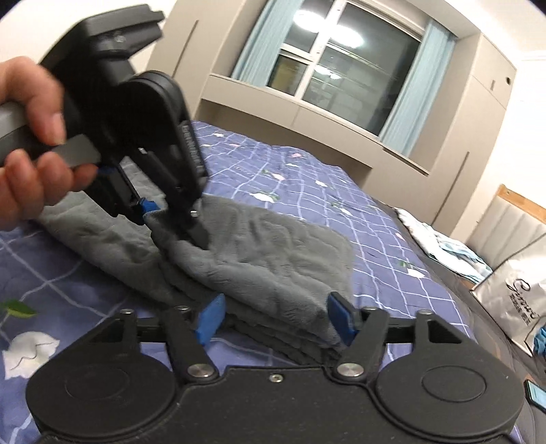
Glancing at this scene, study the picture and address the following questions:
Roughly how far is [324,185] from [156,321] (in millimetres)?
875

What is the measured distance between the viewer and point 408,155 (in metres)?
2.16

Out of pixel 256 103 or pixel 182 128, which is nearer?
pixel 182 128

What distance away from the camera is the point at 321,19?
5.980ft

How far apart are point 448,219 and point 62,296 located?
249.2cm

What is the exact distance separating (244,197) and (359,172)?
63.82 inches

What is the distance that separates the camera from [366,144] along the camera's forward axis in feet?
5.67

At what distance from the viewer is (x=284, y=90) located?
7.125 ft

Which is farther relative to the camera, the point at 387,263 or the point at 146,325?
the point at 387,263

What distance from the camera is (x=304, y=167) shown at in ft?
3.44

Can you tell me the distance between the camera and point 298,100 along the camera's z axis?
7.233ft

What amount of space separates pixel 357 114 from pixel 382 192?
3.325ft

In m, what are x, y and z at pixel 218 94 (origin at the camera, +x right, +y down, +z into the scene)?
(-0.421, -1.012, 1.616)

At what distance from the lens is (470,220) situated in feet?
5.86

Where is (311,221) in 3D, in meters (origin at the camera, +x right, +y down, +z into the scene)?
(0.069, -0.026, 0.505)

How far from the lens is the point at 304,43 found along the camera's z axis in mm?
1957

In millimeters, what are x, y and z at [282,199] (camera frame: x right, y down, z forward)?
(14, -81, 585)

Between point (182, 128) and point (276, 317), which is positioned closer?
point (182, 128)

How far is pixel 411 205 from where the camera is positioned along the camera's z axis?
1.91 metres

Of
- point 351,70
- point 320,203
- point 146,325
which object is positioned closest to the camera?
point 146,325

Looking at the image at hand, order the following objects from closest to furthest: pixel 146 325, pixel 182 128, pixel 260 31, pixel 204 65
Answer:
pixel 146 325, pixel 182 128, pixel 204 65, pixel 260 31

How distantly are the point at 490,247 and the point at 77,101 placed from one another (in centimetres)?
191.1
